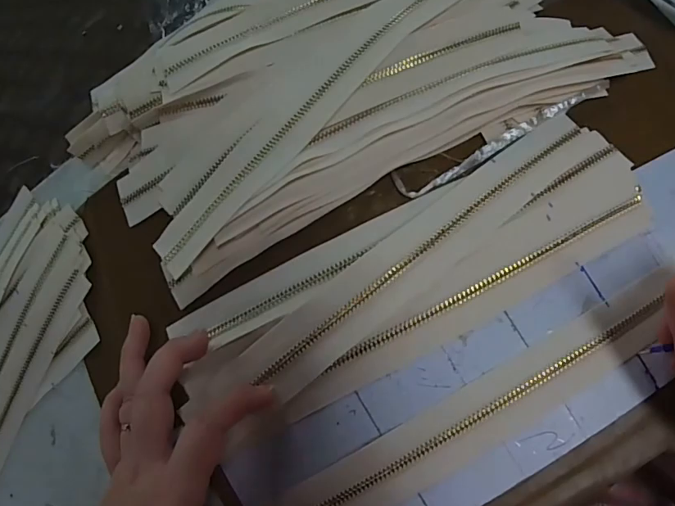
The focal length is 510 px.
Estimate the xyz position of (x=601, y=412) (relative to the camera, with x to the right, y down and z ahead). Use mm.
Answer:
(131, 82, 221)

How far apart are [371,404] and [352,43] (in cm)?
20.7

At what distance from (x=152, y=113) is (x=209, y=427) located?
0.632ft

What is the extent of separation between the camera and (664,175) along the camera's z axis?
24.8cm

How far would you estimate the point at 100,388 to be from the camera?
283 millimetres

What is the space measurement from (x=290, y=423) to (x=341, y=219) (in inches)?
4.38

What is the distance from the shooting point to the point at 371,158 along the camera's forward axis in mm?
276

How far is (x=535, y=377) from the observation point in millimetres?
233

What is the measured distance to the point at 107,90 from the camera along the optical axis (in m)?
0.306

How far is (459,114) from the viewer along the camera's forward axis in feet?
0.906

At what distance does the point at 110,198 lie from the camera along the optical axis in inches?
12.35

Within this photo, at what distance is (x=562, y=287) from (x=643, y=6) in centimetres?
24.6

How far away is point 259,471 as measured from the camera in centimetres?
24.5

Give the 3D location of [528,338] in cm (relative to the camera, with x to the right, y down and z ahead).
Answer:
(9.5, 4.3, 23.8)

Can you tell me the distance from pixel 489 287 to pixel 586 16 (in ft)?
0.688

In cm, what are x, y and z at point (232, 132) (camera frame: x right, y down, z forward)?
(-6.6, -7.1, 29.3)

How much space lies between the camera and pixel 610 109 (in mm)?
269
